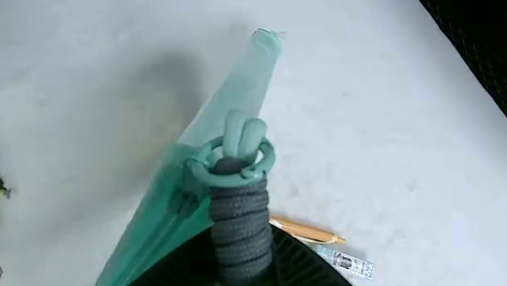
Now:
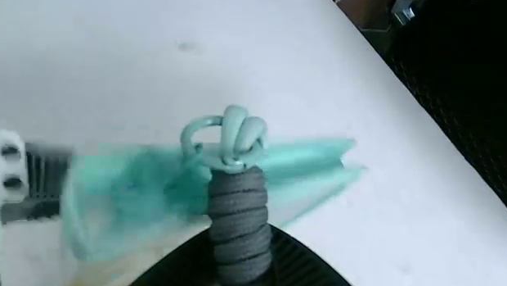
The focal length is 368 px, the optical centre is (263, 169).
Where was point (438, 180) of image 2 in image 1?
[453, 107]
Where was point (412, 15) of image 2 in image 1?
out of view
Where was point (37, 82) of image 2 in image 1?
[59, 0]
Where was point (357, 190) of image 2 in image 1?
[372, 115]
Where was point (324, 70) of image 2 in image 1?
out of view
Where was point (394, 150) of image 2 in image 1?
[411, 76]
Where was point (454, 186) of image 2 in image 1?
[468, 113]
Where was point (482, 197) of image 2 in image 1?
[495, 125]
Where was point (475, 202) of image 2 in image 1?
[488, 130]
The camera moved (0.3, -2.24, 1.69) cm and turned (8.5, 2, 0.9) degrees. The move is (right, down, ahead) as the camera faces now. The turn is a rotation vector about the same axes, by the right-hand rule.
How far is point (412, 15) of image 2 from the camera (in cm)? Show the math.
In image 1: out of view, so can't triangulate
Estimated depth ≈ 66.7 cm
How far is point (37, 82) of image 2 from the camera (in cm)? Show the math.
In image 1: (59, 0)
Lens distortion: small
Without the rotation = (59, 0) rotated by (-8.5, -2, -0.9) degrees = (51, 63)
Parallax in y = 63 - 82 = -19 px
Pixels from centre = 63 - 169 = -106 px
Depth = (focal length * move down - pixels from centre * move ahead) / parallax = (368 * (-2.24) - (-106) * 1.69) / (-19) = (-824.32 - (-179.14)) / (-19) = -645.18 / (-19) = 34.0 cm
